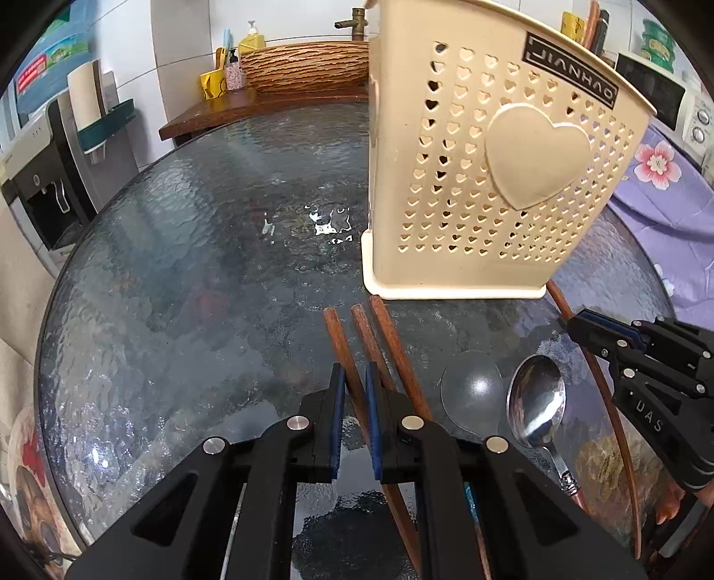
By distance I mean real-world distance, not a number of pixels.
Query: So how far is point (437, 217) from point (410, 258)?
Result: approx. 2.8cm
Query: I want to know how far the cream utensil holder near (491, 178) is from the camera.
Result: approx. 9.4cm
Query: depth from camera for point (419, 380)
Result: approx. 13.2cm
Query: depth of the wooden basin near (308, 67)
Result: approx. 45.6cm
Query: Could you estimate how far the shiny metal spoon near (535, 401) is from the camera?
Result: approx. 10.4cm
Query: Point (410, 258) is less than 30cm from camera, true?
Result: yes
